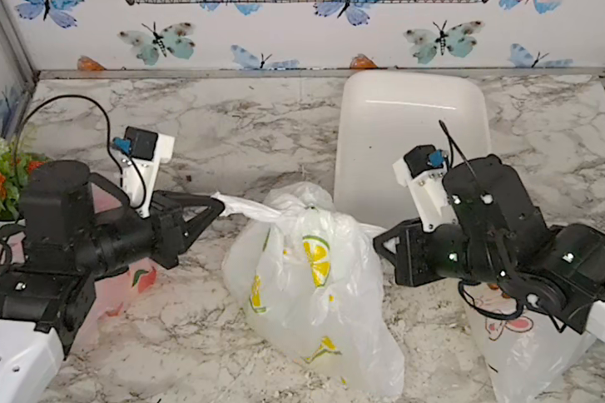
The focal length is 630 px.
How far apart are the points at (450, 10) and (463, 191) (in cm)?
66.3
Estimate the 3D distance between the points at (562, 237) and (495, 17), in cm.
69.9
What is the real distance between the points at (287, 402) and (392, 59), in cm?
69.0
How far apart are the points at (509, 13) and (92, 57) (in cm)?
81.1
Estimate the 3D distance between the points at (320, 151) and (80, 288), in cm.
59.9
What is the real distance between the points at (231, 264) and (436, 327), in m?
0.318
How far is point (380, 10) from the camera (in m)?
1.165
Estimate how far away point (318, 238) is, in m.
0.725
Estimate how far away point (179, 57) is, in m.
1.249
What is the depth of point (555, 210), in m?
1.038
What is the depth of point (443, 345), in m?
0.894
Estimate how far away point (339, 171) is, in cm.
99.9
